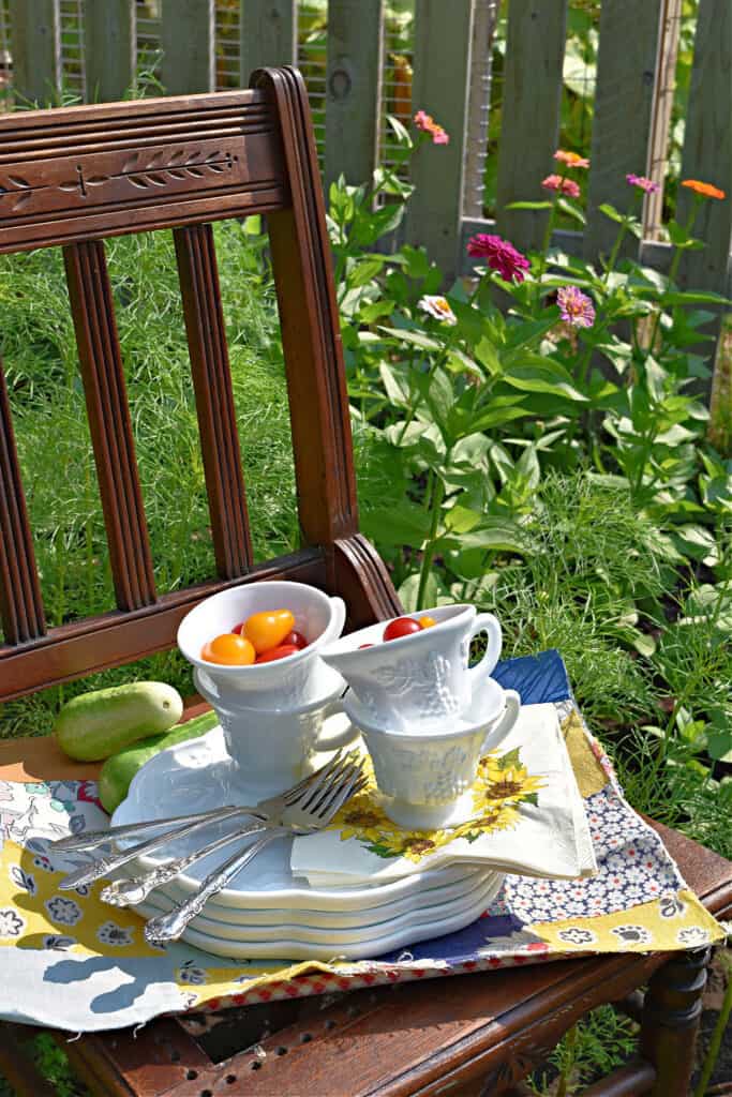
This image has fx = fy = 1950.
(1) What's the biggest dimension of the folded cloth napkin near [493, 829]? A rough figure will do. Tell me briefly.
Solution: It's about 16cm long.
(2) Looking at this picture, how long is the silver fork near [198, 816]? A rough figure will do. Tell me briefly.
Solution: It's about 17cm long.
